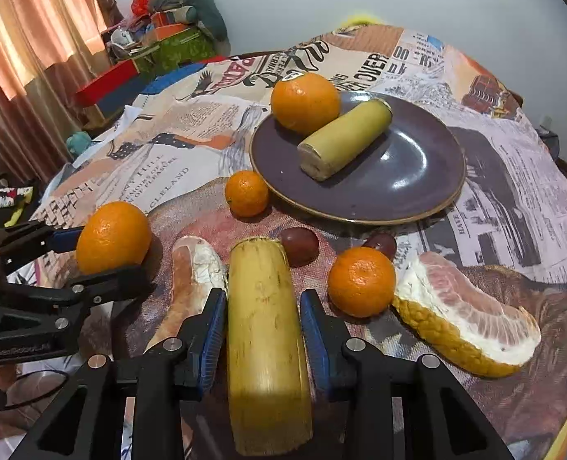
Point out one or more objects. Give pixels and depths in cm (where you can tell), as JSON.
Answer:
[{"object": "curtain", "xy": [1, 57]}, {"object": "dark plate", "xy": [412, 184], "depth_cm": 18.0}]

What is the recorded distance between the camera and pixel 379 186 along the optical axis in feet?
0.61

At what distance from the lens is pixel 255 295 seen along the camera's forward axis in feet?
0.35

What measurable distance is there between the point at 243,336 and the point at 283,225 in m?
0.09

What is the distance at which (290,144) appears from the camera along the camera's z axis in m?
0.23

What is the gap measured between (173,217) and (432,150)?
0.23 m

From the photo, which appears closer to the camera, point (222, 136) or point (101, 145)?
point (222, 136)

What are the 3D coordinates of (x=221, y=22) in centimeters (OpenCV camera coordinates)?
(-35.4, -132.3, 117.7)

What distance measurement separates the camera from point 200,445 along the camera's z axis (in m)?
0.09

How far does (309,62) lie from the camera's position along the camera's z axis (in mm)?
428

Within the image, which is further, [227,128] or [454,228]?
[227,128]

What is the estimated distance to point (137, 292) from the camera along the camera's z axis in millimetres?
140

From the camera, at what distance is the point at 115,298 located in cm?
12.3

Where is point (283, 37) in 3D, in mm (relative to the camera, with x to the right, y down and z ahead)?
(30, -1184, 1243)

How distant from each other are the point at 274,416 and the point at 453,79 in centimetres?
54.9

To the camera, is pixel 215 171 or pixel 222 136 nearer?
pixel 215 171

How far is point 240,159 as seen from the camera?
22.6 cm

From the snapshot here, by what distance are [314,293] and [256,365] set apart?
4.1 cm
